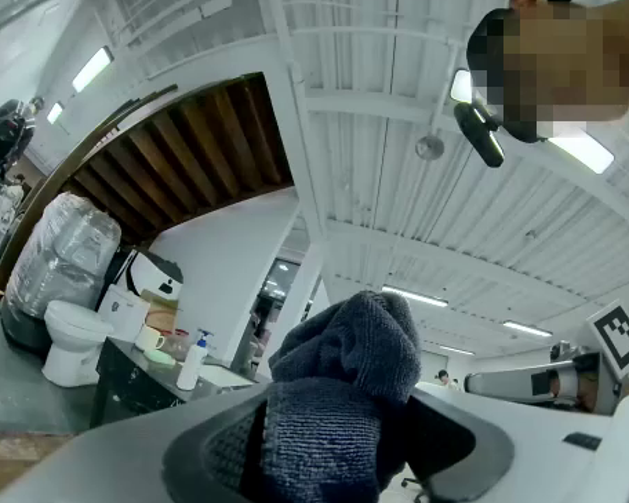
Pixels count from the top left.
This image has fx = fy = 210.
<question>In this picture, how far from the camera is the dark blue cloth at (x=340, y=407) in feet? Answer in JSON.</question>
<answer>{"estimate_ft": 0.2}</answer>
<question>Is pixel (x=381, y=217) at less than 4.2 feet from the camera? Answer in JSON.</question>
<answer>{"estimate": false}</answer>
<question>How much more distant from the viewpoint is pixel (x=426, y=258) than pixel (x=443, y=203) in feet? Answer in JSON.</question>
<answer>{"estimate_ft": 1.7}</answer>
